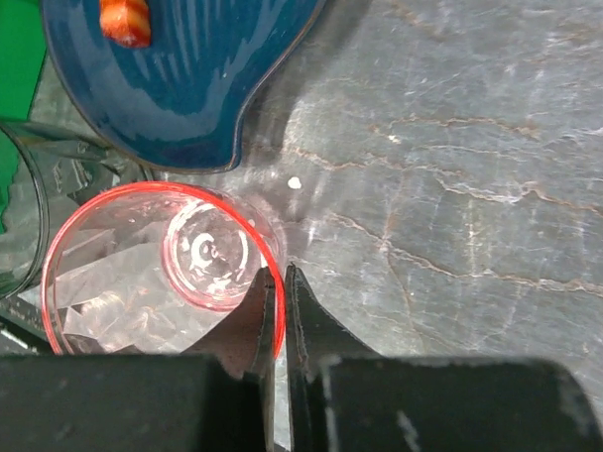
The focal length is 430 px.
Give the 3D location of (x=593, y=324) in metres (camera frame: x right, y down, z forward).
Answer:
(0.132, 0.045, 0.197)

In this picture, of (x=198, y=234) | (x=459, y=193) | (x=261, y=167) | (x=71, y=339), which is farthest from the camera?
(x=261, y=167)

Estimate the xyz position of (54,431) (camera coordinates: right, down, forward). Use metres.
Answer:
(-0.018, 0.015, 0.030)

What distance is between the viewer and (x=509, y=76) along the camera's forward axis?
0.193 m

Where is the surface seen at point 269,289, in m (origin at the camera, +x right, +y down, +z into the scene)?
(-0.009, 0.018, 0.119)

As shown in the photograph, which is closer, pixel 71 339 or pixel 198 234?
pixel 71 339

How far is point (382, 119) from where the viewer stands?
0.211 m

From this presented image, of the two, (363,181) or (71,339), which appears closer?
(71,339)

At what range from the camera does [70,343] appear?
147mm

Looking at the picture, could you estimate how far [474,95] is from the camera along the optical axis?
0.649ft

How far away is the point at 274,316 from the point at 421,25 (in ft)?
0.537

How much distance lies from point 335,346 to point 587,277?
0.548ft

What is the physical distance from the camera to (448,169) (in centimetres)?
20.6

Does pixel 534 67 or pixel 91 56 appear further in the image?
pixel 91 56

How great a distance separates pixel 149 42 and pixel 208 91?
0.046 m

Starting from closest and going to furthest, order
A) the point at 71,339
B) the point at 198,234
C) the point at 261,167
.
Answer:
the point at 71,339 < the point at 198,234 < the point at 261,167

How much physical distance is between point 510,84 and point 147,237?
0.171m

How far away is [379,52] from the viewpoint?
0.679 ft

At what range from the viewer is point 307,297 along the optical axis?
0.113 meters

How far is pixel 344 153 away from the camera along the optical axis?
0.219 metres

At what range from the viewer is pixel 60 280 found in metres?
0.146

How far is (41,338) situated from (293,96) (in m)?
0.257

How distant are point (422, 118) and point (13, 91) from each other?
0.238 m
